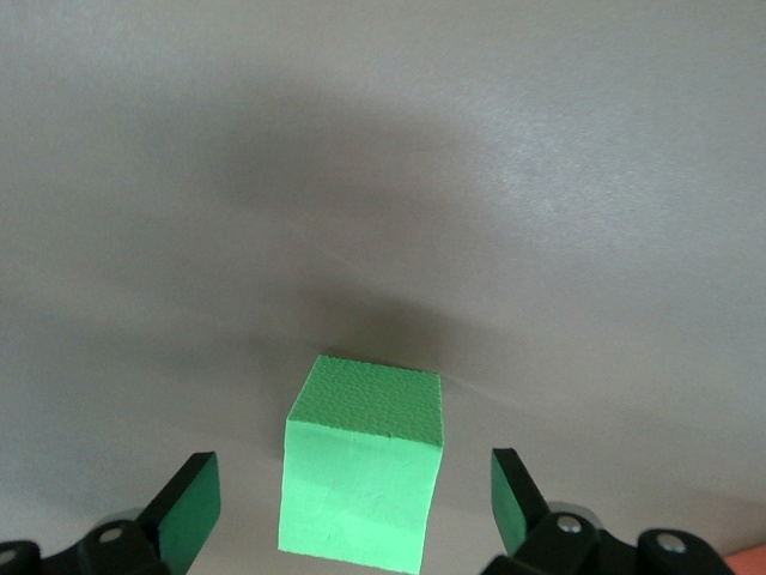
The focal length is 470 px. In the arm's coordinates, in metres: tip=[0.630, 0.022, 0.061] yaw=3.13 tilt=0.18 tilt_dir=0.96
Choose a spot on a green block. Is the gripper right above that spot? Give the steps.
Green block: at (359, 473)
Spot straight below the gripper: (360, 439)
Gap right in the picture ≈ -0.001 m
Gap up in the picture ≈ -0.016 m
Picture right, in the arm's axes = (cos(yaw), sin(yaw)) = (cos(3.13), sin(3.13)) = (-1.000, 0.012)
Picture up, in the arm's axes = (-sin(yaw), cos(yaw)) = (-0.012, -1.000)
Move = gap right × picture right + gap up × picture up = -0.001 × (-1.000, 0.012) + (-0.016) × (-0.012, -1.000) = (0.001, 0.016) m
New position = tip + move = (0.630, 0.022) + (0.001, 0.016) = (0.631, 0.038) m
Distance to move = √(0.001² + 0.016²) = 0.016 m
Lined up (within 0.02 m)? 0.016 < 0.02, so yes
